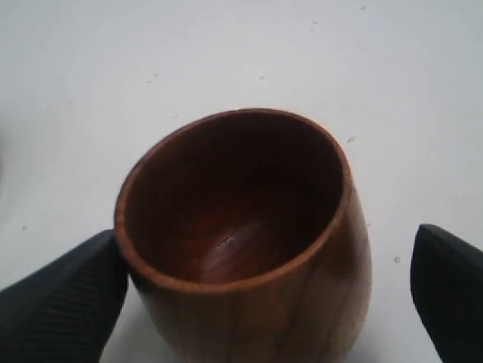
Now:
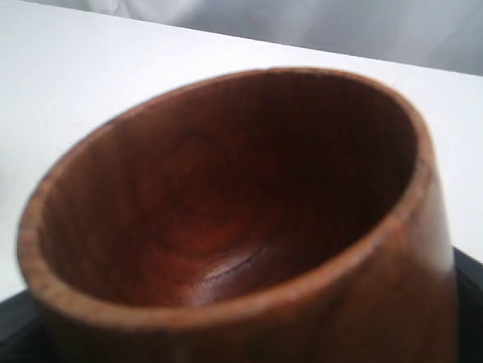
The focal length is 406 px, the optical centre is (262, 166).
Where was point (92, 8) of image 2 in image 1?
out of view
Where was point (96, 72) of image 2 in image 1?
[65, 28]
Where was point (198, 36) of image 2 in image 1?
out of view
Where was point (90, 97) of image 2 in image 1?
[67, 52]
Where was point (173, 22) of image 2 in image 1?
out of view
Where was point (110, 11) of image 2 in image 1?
out of view
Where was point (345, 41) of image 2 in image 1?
out of view
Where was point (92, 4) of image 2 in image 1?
out of view
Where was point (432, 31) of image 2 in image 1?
out of view
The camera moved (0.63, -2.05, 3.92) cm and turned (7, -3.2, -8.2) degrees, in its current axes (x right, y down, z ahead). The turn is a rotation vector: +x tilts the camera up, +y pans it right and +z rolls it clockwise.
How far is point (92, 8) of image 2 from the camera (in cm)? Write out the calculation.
In image 1: out of view, so can't triangulate
Depth by eye: about 83.7 cm
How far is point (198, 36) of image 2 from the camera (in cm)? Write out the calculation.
In image 1: out of view, so can't triangulate
Depth by eye: about 46.1 cm
